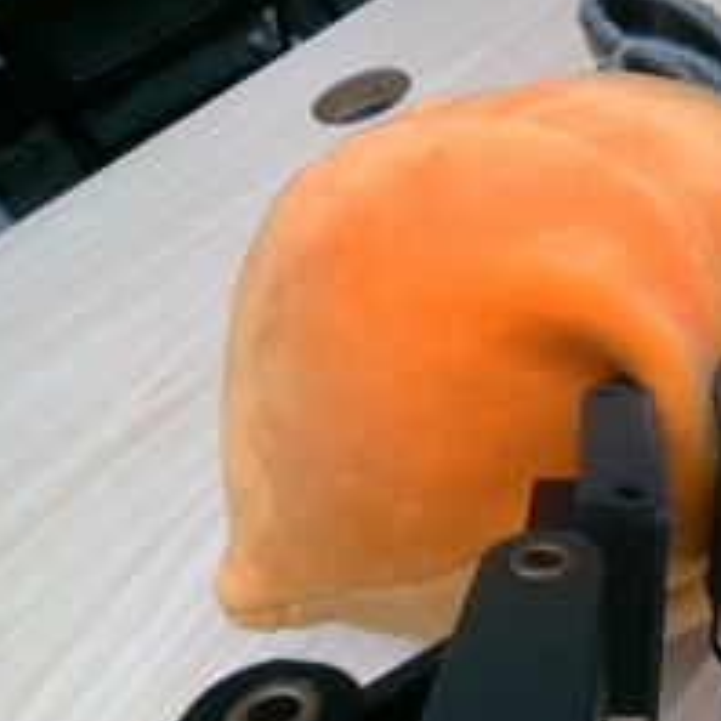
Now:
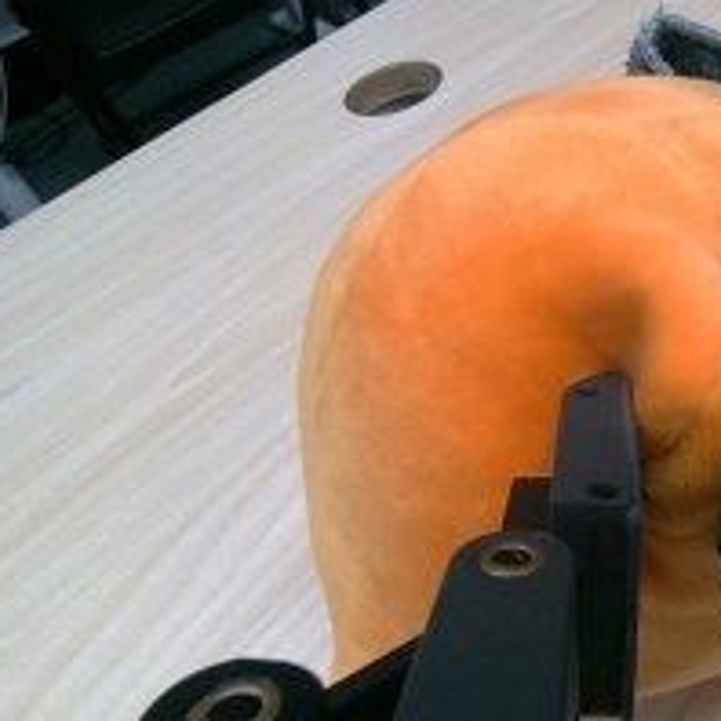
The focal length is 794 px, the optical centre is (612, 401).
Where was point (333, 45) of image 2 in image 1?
[299, 56]
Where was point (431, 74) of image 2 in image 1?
[400, 81]
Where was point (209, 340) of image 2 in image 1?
[178, 355]
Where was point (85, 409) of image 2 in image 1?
[53, 430]
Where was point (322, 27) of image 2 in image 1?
[295, 43]
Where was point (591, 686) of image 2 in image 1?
on the gripper
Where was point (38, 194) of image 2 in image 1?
[19, 223]
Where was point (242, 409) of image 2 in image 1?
[212, 423]
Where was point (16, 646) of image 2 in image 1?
out of view
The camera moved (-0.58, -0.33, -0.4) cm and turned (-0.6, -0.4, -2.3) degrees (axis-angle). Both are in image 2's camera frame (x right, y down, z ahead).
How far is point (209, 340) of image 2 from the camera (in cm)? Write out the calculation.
In image 1: (178, 355)
Lens distortion: small
Without the rotation = (178, 355) rotated by (0.6, 0.4, 2.3) degrees = (187, 330)
Parallax in x = 187 − 209 = -22 px
Pixels from centre = 187 − 612 = -425 px
Depth = (focal length × move right − pixels from centre × move ahead) / parallax = (794 × (-0.58) − (-425) × (-0.4)) / (-22) = (-460.52 − 170) / (-22) = -630.52 / (-22) = 28.7 cm
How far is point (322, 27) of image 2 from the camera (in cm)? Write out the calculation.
In image 1: (295, 43)
Lens distortion: small
Without the rotation = (295, 43) rotated by (0.6, 0.4, 2.3) degrees = (315, 22)
Parallax in x = 315 − 322 = -7 px, too small to triangulate
Depth ≈ 158.8 cm
